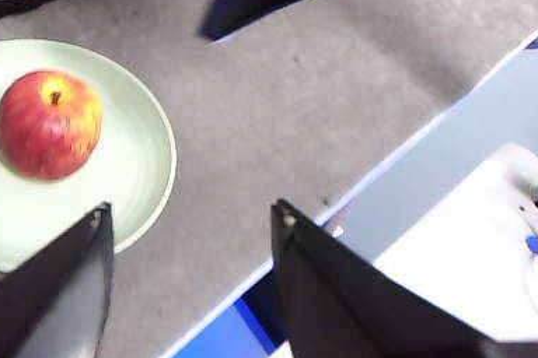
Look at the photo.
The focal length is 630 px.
<question>how much to nudge the hand left or right for the apple at column 49, row 125
Round it. Say it as you would aloud.</question>
<answer>Left: nine centimetres</answer>
<question>Along the gripper's forward direction, how far do the fingertips have left to the apple at column 49, row 125? Round it. Say it as you would aloud.</question>
<answer>Twenty-seven centimetres</answer>
